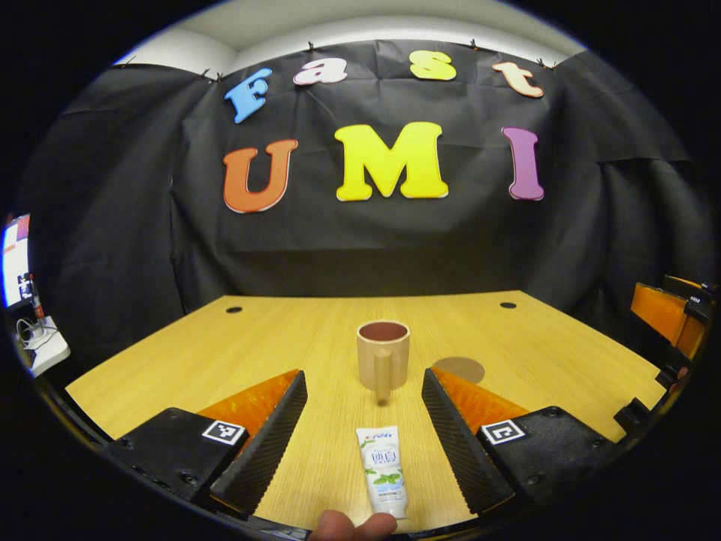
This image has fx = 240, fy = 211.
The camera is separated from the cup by 330 mm.
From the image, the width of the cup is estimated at 64 mm.
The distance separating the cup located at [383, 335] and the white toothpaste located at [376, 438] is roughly 164 mm.
